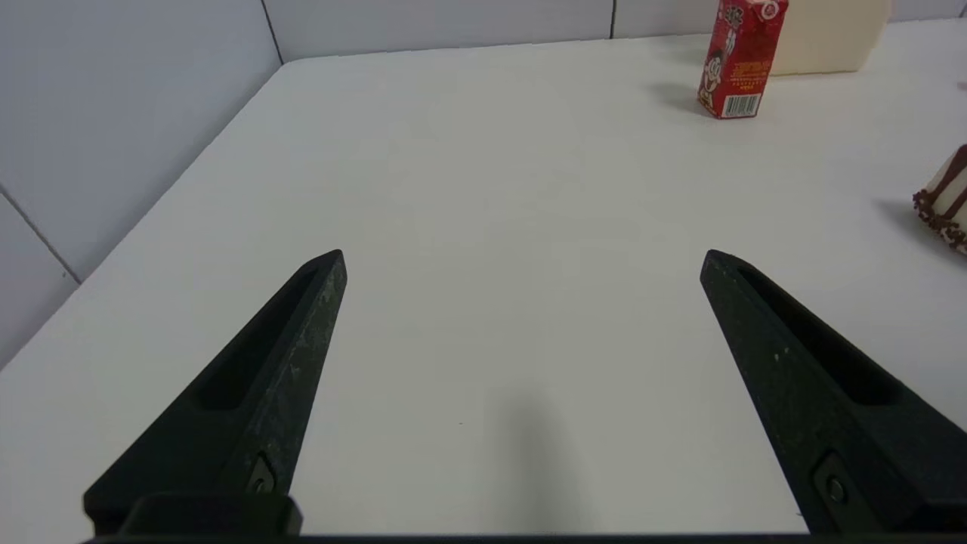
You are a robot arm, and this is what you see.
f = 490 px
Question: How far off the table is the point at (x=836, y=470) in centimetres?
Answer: Measured up from the table, the point at (x=836, y=470) is at 10.2 centimetres.

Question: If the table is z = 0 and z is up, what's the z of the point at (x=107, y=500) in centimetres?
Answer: Measured up from the table, the point at (x=107, y=500) is at 12.1 centimetres.

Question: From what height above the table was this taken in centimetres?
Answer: The camera is 18.0 centimetres above the table.

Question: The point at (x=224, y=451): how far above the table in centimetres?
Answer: Measured up from the table, the point at (x=224, y=451) is at 12.0 centimetres.

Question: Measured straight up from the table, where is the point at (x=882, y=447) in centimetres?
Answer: The point at (x=882, y=447) is 11.3 centimetres above the table.

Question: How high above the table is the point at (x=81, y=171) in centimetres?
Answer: Relative to the table, the height of the point at (x=81, y=171) is 4.2 centimetres.

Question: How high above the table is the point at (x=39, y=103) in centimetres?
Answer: Measured up from the table, the point at (x=39, y=103) is at 8.5 centimetres.

